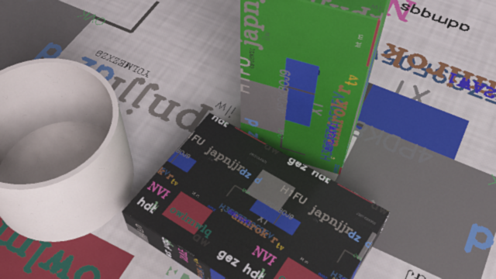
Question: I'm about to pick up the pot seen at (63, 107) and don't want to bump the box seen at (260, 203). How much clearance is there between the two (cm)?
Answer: 1.5 cm

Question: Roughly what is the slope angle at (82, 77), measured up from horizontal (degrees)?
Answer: 90 degrees

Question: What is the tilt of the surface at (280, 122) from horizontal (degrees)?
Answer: 90 degrees

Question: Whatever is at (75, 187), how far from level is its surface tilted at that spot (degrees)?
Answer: 90 degrees

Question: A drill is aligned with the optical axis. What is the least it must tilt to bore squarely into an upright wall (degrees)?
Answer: 55 degrees

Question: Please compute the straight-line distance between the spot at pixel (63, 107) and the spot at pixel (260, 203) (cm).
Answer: 16.8 cm

